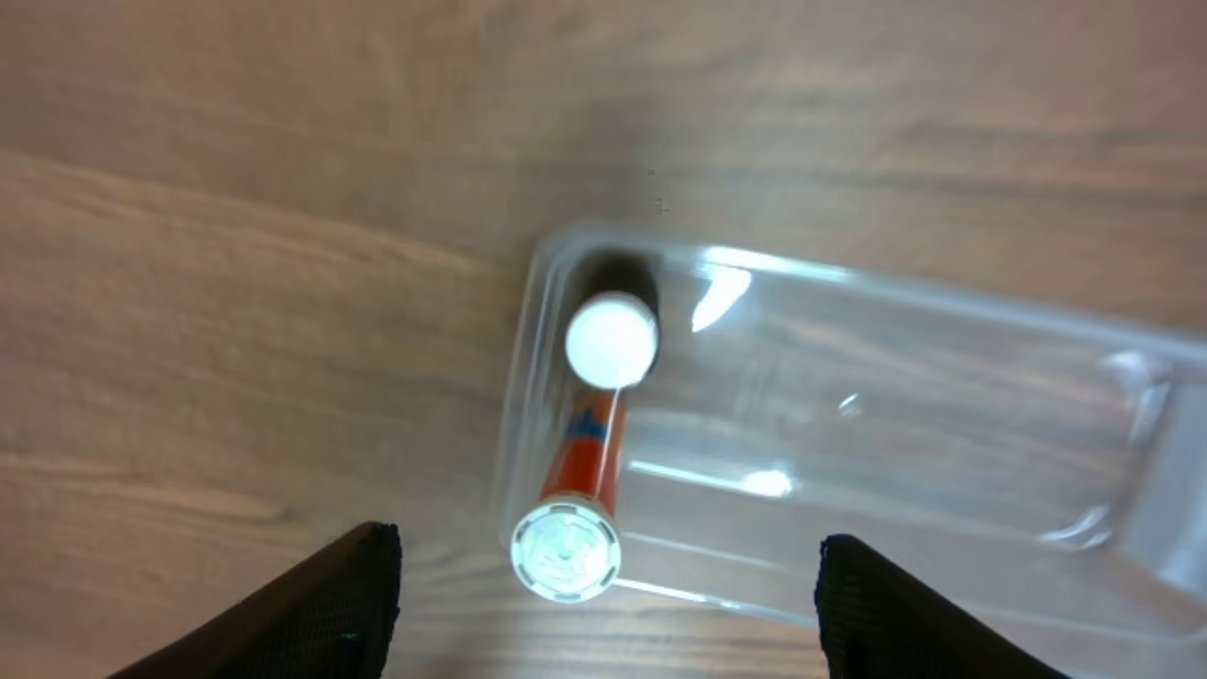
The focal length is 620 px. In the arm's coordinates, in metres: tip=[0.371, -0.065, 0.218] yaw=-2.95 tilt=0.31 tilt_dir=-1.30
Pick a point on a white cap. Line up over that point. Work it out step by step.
White cap: pixel (613, 323)
Spot straight below the gripper: (612, 393)
Error right in the image ≈ 0.000 m
Error up in the image ≈ 0.023 m
Image right, in the arm's axes = (cos(yaw), sin(yaw)) = (cos(-2.95), sin(-2.95)) = (-0.982, -0.190)
Image up, in the arm's axes = (-sin(yaw), cos(yaw)) = (0.190, -0.982)
Move = error right * image right + error up * image up = 0.000 * (-0.982, -0.190) + 0.023 * (0.190, -0.982) = (0.004, -0.023) m
Goal = tip + move = (0.371, -0.065) + (0.004, -0.023) = (0.375, -0.088) m
Distance to move = sqrt(0.004^2 + (-0.023)^2) = 0.023 m
Lined up already (within 0.02 m)? 0.023 >= 0.02, so no
